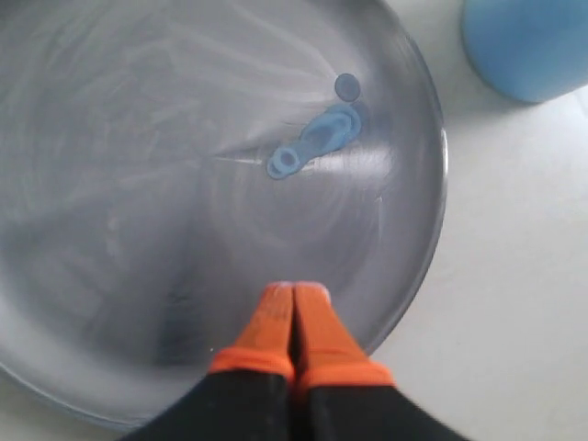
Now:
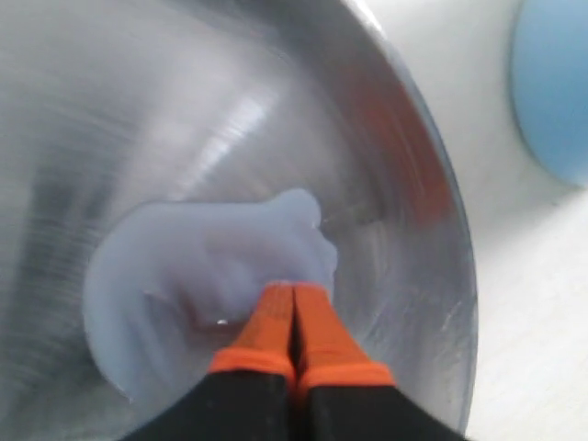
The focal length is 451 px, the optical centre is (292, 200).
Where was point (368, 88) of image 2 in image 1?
[382, 30]
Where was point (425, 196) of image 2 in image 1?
[415, 84]
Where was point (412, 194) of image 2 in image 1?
[408, 83]
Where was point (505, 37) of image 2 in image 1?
[458, 19]
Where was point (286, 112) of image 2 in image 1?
[343, 39]
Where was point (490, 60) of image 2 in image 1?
[450, 29]
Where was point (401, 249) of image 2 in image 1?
[402, 110]
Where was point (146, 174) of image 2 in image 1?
[283, 57]
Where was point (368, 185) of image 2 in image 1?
[384, 76]
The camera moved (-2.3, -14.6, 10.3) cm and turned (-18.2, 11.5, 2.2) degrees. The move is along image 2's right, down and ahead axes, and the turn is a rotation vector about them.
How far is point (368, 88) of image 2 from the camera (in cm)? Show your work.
Match in image 1: (382, 30)
Lens distortion: small
Corrected for the turn = (382, 30) rotated by (18.2, -11.5, -2.2) degrees = (287, -160)
Disparity in y = -160 − 88 = -248 px
Pixels from centre = -160 − 200 = -360 px
Depth = (focal length × move down − pixels from centre × move ahead) / disparity = (451 × (-14.6) − (-360) × 10.3) / (-248) = (-6584.6 − (-3708)) / (-248) = -2876.6 / (-248) = 11.6 cm
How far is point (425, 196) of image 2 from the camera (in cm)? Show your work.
Match in image 1: (415, 84)
Lens distortion: small
Corrected for the turn = (415, 84) rotated by (18.2, -11.5, -2.2) degrees = (324, -85)
Disparity in y = -85 − 196 = -281 px
Pixels from centre = -85 − 200 = -285 px
Depth = (focal length × move down − pixels from centre × move ahead) / disparity = (451 × (-14.6) − (-285) × 10.3) / (-281) = (-6584.6 − (-2935.5)) / (-281) = -3649.1 / (-281) = 13.0 cm
